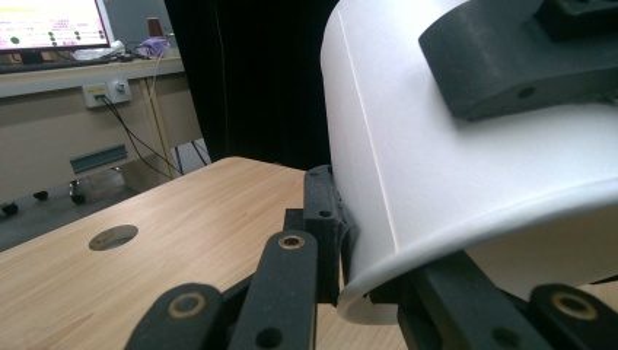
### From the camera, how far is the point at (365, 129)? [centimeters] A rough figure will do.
approx. 9 cm

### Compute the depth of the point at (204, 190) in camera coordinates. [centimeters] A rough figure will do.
approx. 45 cm

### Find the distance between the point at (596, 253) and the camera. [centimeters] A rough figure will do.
approx. 13 cm

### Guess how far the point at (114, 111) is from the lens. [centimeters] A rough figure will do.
approx. 126 cm

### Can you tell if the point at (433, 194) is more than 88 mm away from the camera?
no

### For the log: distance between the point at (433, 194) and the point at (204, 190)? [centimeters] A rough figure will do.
approx. 42 cm

